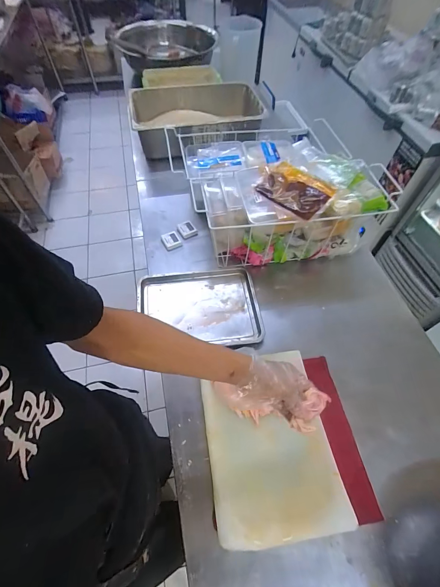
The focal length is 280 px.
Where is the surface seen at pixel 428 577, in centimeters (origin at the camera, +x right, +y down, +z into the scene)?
(35.8, 48.7, 48.8)

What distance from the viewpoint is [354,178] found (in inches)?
28.03

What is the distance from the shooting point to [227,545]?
1.624 feet

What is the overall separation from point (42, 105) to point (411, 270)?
9.204 ft

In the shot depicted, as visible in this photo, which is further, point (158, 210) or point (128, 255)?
point (128, 255)

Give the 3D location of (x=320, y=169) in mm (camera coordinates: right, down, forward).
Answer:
(269, -331, 763)

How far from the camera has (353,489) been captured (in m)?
0.562

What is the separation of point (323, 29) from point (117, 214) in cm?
168.5

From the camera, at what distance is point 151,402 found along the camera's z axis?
1.344 m

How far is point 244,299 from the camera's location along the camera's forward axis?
2.616ft

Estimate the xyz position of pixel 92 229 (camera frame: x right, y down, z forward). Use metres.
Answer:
(-0.937, -0.469, 2.087)

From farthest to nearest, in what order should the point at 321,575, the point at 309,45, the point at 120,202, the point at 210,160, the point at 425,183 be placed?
the point at 120,202, the point at 309,45, the point at 425,183, the point at 210,160, the point at 321,575

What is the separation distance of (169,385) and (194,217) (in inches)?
22.96

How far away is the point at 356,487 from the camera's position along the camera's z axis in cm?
56.2

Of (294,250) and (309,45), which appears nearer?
(294,250)

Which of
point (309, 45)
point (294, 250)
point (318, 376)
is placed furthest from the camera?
point (309, 45)

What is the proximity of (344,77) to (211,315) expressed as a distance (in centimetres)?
161.8

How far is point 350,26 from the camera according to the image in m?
1.461

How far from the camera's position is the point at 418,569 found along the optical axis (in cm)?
50.4

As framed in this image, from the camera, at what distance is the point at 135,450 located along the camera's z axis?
40.8 centimetres

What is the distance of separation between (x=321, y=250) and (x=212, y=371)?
54.3cm

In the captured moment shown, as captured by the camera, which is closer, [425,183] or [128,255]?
[425,183]

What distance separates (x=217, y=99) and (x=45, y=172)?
5.532 feet
